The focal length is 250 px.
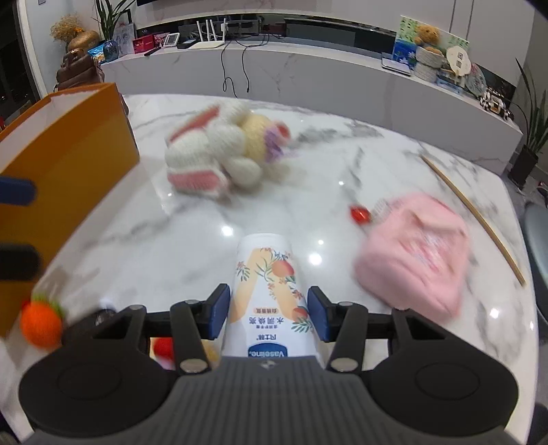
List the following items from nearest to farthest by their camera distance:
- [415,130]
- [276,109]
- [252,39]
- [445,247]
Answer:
[445,247]
[276,109]
[415,130]
[252,39]

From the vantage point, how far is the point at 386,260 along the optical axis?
0.546 feet

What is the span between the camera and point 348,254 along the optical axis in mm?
213

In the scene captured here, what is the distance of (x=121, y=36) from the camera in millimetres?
1293

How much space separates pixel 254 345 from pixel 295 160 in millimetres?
232

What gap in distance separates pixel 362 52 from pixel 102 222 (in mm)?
1446

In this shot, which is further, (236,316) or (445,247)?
(445,247)

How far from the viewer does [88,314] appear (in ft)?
0.567

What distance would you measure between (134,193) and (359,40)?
142.7 cm

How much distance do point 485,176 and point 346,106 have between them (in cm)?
98.2

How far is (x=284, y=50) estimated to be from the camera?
1036 mm

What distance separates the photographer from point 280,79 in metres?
1.134

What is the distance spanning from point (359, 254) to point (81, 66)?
583mm

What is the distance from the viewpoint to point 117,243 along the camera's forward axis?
0.220 m

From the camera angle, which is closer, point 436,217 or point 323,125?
point 436,217

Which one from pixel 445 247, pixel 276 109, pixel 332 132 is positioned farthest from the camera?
pixel 276 109

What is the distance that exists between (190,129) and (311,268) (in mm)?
186

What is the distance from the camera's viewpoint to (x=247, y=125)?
22.7cm

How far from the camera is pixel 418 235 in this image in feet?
0.603

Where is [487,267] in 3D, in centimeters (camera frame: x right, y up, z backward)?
(23.1, -3.9, -19.8)

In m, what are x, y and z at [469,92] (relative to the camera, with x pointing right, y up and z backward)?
(1.012, 0.703, -0.863)

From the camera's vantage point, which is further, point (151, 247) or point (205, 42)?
point (205, 42)

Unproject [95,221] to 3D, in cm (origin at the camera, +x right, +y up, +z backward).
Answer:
(-19.4, 1.0, -23.8)
